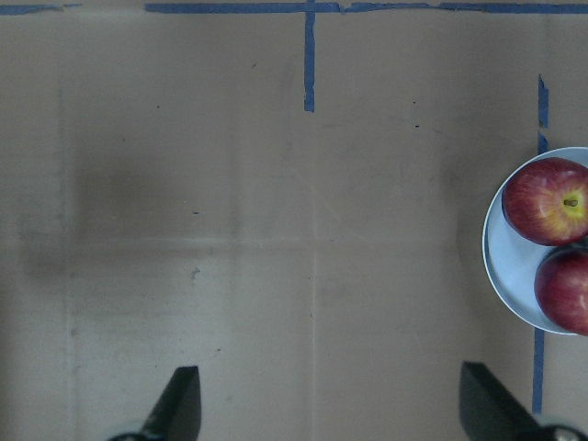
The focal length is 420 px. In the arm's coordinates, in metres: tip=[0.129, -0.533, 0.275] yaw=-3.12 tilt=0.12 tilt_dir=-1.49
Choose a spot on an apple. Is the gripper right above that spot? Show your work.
Apple: at (546, 193)
Where the gripper would land: (311, 285)
Error right in the picture ≈ 0.198 m
Error up in the picture ≈ 0.083 m
Picture right, in the arm's axes = (cos(yaw), sin(yaw)) = (cos(-3.12), sin(-3.12)) = (-1.000, -0.022)
Picture up, in the arm's axes = (-sin(yaw), cos(yaw)) = (0.022, -1.000)
Move = error right × picture right + error up × picture up = 0.198 × (-1.000, -0.022) + 0.083 × (0.022, -1.000) = (-0.196, -0.087) m
Target = tip + move = (0.129, -0.533) + (-0.196, -0.087) = (-0.067, -0.620) m
Length of the move = √((-0.196)² + (-0.087)²) = 0.214 m
Lined up (within 0.02 m)? 0.214 ≥ 0.02, so no
